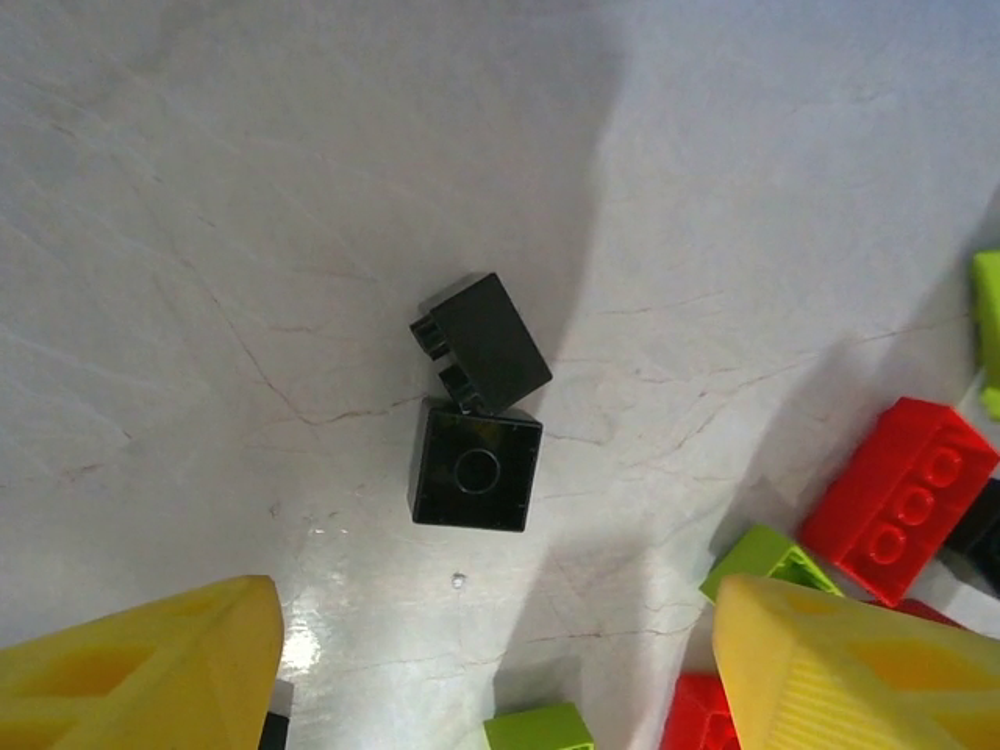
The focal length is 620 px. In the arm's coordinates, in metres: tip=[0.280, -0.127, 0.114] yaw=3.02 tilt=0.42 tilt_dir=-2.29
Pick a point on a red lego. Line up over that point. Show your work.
Red lego: pixel (922, 467)
Where the gripper would land: (427, 479)
Offset right in the image ≈ 0.164 m
Offset up in the image ≈ -0.008 m
Image right, in the arm's axes = (cos(yaw), sin(yaw)) = (cos(3.02), sin(3.02)) = (-0.993, 0.121)
Image up, in the arm's axes = (-sin(yaw), cos(yaw)) = (-0.121, -0.993)
Move = offset right × image right + offset up × image up = 0.164 × (-0.993, 0.121) + (-0.008) × (-0.121, -0.993) = (-0.162, 0.028) m
Target = tip + move = (0.280, -0.127) + (-0.162, 0.028) = (0.118, -0.099) m
Length of the move = √((-0.162)² + 0.028²) = 0.164 m
Lined up before the move (within 0.02 m)? 0.164 ≥ 0.02, so no
